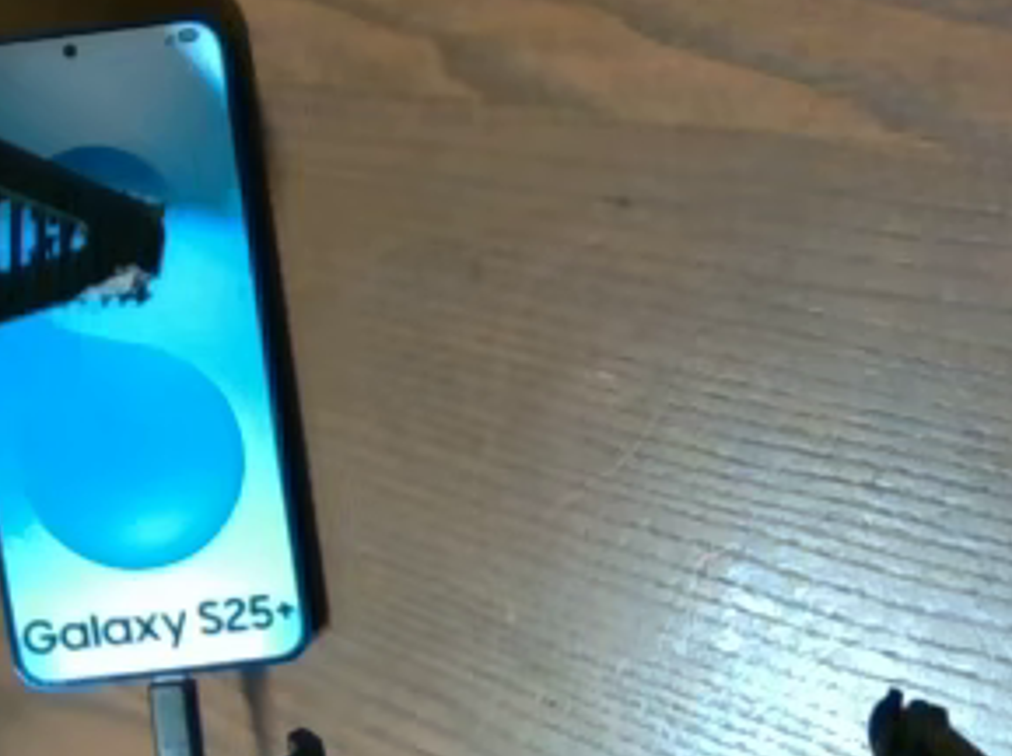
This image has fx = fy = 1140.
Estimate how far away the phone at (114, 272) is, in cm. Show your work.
Real size ≈ 15.8 cm
Endpoints: (78, 34), (177, 673)
Size in the image = sqrt((177 - 78)^2 + (673 - 34)^2) = 647 px
Depth = focal length * real size / size in the image = 1140 * 15.8 / 647 = 27.8 cm
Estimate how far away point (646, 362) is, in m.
0.231
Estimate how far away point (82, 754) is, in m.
0.344
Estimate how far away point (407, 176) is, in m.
0.252
